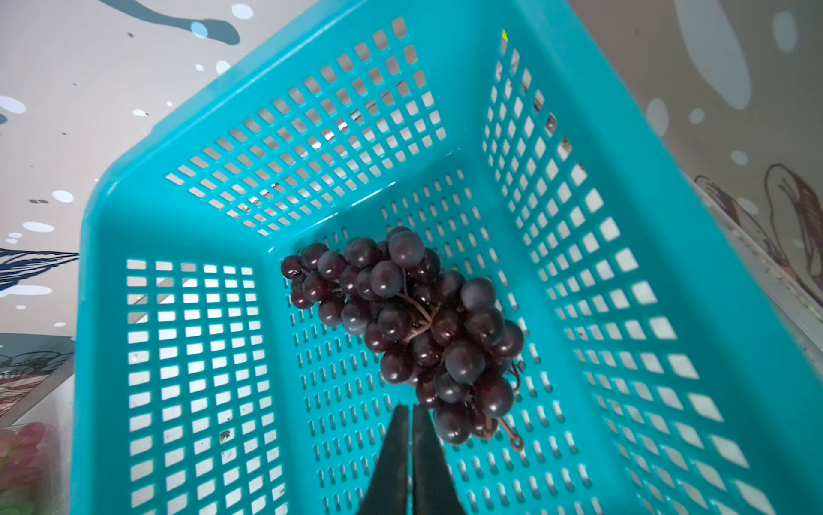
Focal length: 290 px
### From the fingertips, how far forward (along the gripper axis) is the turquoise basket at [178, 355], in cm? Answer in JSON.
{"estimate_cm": 6.7}

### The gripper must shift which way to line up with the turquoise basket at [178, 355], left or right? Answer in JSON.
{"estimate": "left"}

